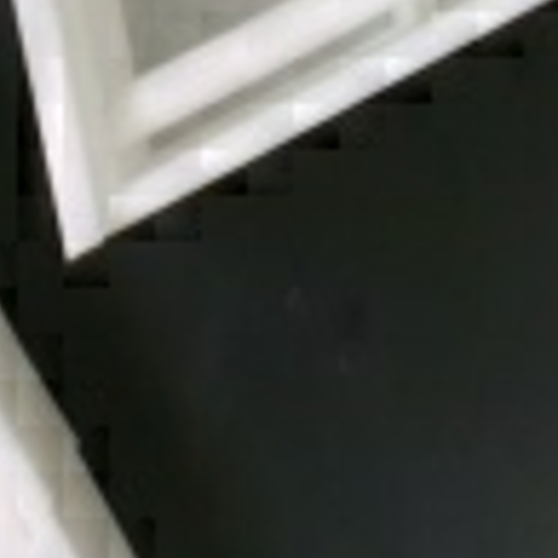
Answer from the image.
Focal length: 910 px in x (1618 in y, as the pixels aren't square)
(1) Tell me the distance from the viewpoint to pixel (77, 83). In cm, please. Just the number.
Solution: 16.4
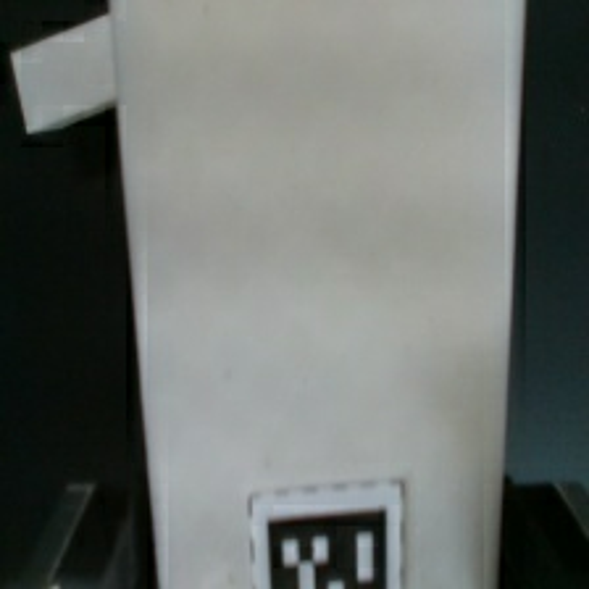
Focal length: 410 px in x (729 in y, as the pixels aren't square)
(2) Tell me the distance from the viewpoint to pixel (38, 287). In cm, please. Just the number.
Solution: 23.1
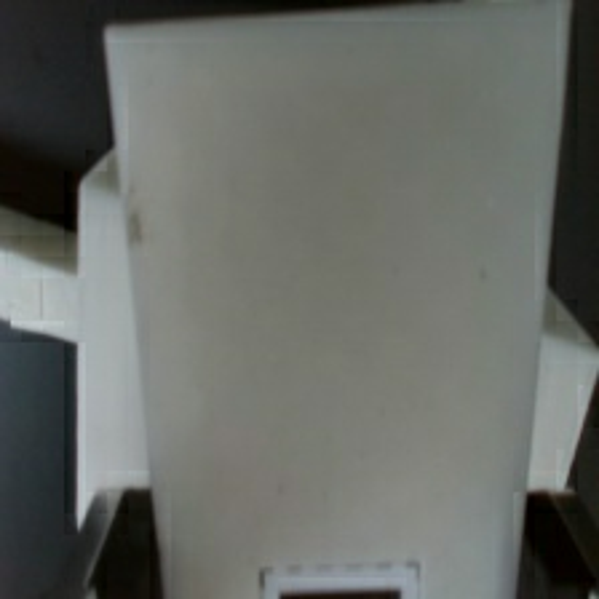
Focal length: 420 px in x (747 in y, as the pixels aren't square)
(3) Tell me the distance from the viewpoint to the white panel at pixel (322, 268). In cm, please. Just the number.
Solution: 6.4
